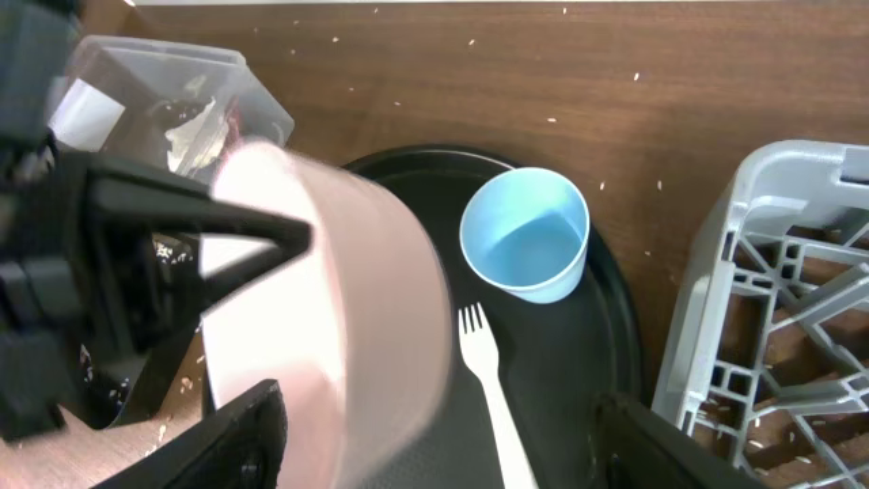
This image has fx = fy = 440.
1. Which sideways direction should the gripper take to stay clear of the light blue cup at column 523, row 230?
left
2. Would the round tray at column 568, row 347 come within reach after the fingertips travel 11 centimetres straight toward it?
no
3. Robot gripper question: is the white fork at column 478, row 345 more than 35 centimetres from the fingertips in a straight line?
no
